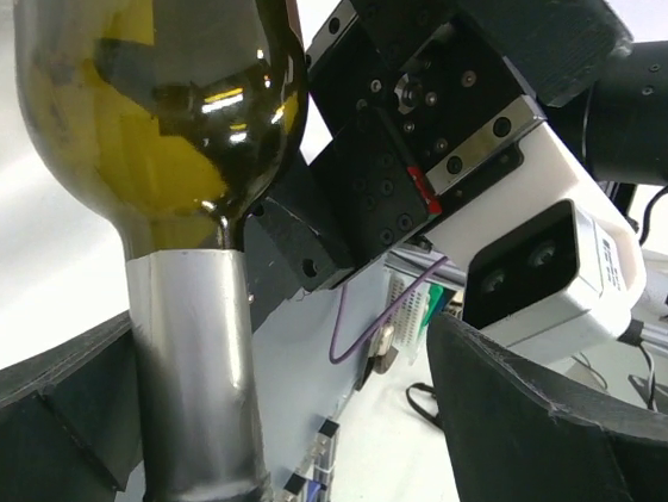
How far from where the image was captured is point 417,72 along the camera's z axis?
7.50 inches

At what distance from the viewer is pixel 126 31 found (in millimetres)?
99

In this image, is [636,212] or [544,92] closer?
[544,92]

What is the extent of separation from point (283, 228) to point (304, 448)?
0.687 m

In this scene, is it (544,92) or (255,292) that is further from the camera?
(255,292)

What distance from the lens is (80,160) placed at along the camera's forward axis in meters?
0.103

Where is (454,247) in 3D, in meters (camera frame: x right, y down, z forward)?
(0.044, -0.001, 0.192)

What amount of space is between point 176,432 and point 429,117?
140 mm

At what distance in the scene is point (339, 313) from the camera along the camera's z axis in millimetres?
751

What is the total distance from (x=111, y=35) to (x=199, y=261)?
0.155 feet

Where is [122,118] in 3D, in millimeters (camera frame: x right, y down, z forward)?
(-42, -26, 100)

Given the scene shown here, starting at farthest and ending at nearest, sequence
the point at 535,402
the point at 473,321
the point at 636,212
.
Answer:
the point at 636,212 > the point at 473,321 > the point at 535,402

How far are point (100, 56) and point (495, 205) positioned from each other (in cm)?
13.1

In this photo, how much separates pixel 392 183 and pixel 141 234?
0.110m

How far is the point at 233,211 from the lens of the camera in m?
0.113

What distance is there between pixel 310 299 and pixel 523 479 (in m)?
0.552

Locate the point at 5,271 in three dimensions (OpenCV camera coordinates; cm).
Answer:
(-15.6, 1.0, 23.5)

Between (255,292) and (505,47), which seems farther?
(255,292)

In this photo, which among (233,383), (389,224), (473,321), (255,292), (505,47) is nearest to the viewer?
(233,383)

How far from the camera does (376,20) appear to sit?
0.191m

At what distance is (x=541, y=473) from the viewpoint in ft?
0.253

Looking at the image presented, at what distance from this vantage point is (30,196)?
236 millimetres

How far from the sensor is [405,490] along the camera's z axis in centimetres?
135.7
